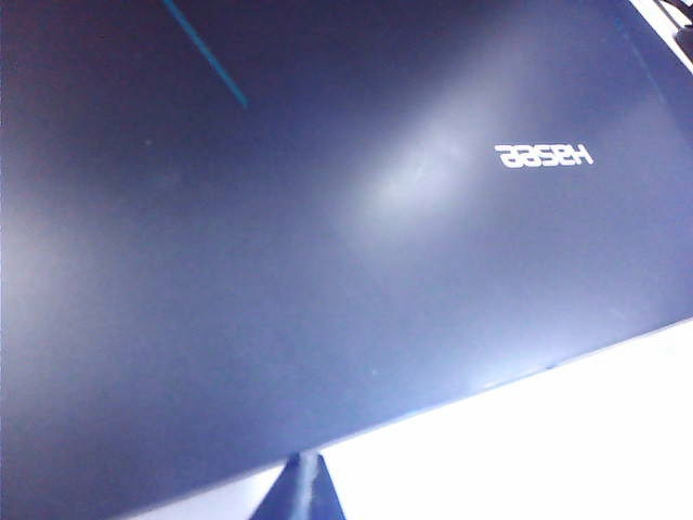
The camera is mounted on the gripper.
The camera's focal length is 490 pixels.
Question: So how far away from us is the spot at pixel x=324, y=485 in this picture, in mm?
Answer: About 81 mm

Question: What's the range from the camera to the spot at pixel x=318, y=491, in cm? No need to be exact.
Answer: About 8 cm

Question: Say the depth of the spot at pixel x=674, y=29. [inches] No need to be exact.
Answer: About 16 in

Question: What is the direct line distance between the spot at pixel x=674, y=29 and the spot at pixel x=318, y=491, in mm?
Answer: About 472 mm

